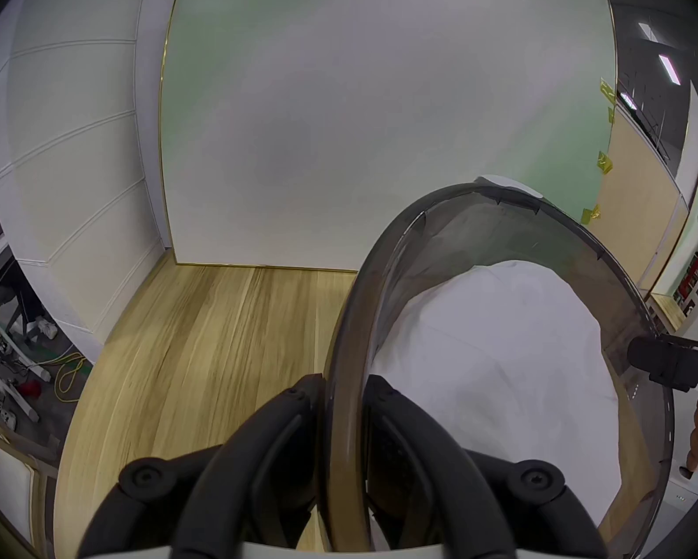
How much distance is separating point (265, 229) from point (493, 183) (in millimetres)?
416

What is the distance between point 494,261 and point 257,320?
1.232ft

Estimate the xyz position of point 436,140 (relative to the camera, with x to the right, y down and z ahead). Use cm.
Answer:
(16.7, -26.4, 41.1)

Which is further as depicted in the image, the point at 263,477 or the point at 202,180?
the point at 202,180

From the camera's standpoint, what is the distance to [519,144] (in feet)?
1.36

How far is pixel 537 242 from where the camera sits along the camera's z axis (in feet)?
0.72

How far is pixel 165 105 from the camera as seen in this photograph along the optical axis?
0.30 metres

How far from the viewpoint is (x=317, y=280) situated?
0.52 m

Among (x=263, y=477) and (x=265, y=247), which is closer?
(x=263, y=477)

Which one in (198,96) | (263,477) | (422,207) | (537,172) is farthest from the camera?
(537,172)

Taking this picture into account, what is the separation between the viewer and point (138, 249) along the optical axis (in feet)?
1.34

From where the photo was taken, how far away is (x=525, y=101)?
0.36m

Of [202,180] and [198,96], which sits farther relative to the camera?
[202,180]

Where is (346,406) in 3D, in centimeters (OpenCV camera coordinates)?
(-0.1, 4.6, 8.4)

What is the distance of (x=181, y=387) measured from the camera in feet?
0.97

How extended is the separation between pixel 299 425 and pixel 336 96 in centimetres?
45.8

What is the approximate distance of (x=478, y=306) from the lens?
7.66 inches

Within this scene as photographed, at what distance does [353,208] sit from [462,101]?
1.020 ft

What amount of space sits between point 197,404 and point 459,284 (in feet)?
1.19

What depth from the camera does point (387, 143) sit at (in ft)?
1.35

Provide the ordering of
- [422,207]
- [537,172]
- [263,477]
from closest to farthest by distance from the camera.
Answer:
[263,477], [422,207], [537,172]

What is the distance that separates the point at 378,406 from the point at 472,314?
145mm

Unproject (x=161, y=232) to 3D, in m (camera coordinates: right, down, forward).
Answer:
(-0.448, -0.110, 0.482)
